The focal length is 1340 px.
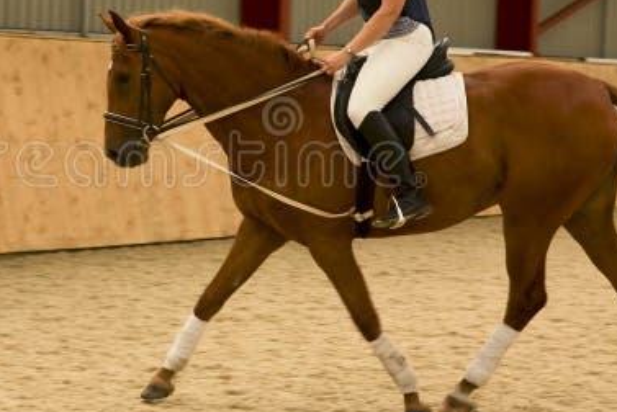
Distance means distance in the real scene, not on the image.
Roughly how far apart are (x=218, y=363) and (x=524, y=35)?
11773 mm

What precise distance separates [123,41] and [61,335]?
101 inches

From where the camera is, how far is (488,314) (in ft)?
28.9

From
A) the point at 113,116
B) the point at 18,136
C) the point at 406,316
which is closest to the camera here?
the point at 113,116

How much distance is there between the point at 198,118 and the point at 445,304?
384 centimetres

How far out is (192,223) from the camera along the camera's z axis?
1184 centimetres

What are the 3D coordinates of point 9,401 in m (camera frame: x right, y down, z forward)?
(-1.33, 0.87, 5.93)

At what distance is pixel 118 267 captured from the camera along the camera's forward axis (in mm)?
10294

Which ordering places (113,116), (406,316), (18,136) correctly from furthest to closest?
(18,136)
(406,316)
(113,116)

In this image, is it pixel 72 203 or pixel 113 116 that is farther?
pixel 72 203

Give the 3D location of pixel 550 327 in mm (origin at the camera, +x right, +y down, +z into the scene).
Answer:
(1466, 738, 8389)

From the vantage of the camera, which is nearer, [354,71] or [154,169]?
[354,71]

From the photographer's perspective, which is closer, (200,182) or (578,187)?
(578,187)

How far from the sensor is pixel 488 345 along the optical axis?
598 cm

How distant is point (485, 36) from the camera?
1781 cm

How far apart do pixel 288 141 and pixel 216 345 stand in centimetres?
195

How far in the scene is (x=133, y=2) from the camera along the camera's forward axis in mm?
13456

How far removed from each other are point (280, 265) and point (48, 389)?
484 cm

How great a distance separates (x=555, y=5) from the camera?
18830mm

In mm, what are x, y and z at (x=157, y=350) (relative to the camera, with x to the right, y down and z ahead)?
(-810, 779, 7205)

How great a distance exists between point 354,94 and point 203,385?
1659 millimetres

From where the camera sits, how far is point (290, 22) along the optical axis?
14.8 m

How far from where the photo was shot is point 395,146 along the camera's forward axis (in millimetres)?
5692
